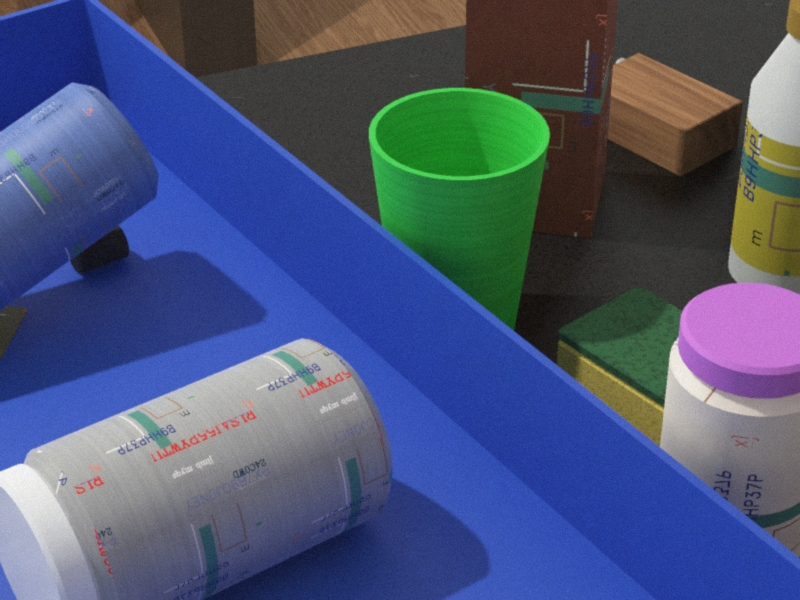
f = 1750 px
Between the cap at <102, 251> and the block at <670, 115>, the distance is thirty-two centimetres.
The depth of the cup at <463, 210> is seventy-eight centimetres.
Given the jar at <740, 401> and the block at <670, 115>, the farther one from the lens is the block.
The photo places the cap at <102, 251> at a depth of ninety centimetres.
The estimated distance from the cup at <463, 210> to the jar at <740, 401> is seventeen centimetres.
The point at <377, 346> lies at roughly eighty-four centimetres from the camera.
